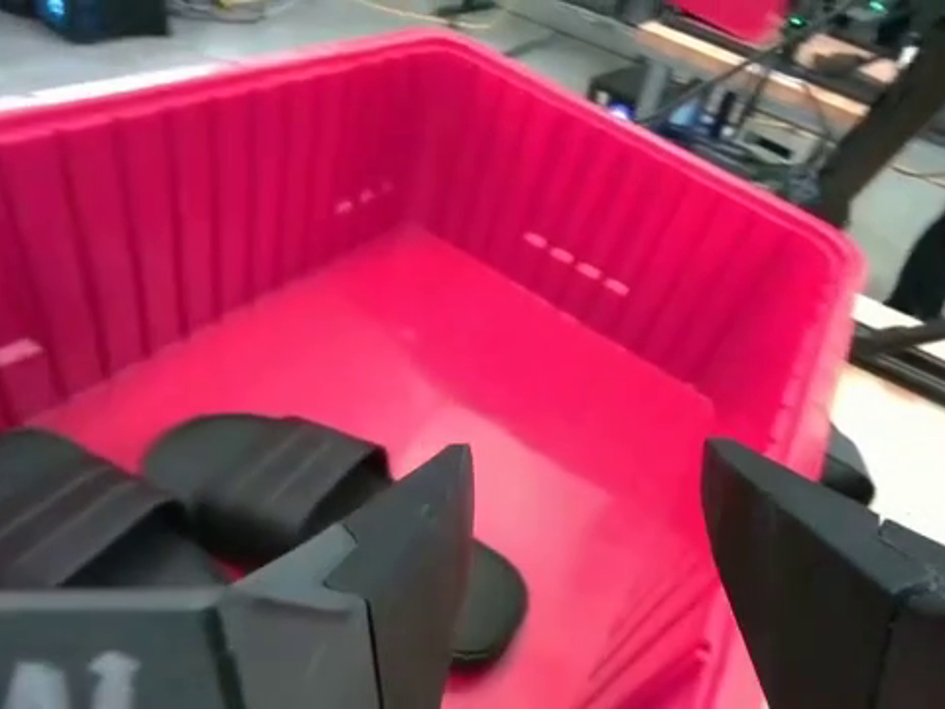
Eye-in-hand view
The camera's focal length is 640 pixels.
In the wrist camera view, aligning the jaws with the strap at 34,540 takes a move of 264 millimetres left and 138 millimetres down.
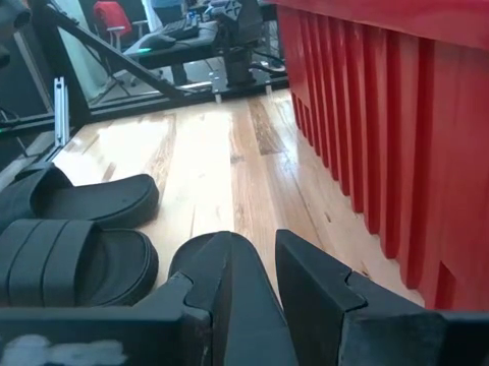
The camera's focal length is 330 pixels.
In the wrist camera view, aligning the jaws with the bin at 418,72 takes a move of 79 millimetres right and 51 millimetres up.
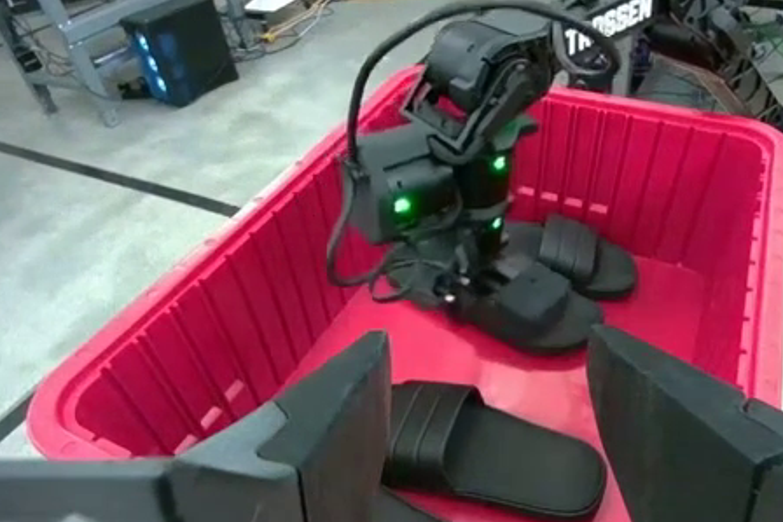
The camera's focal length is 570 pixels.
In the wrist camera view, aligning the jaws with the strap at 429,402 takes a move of 24 millimetres left and 249 millimetres down.
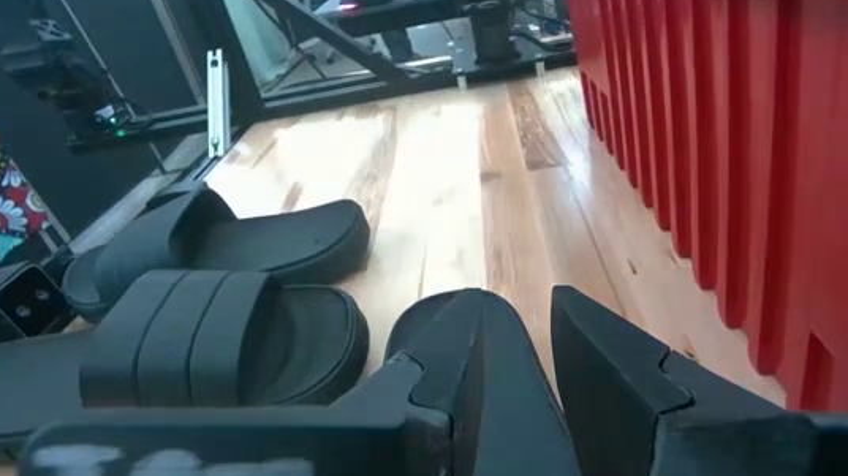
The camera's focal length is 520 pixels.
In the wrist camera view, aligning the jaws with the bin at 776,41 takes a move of 79 millimetres right and 51 millimetres up.
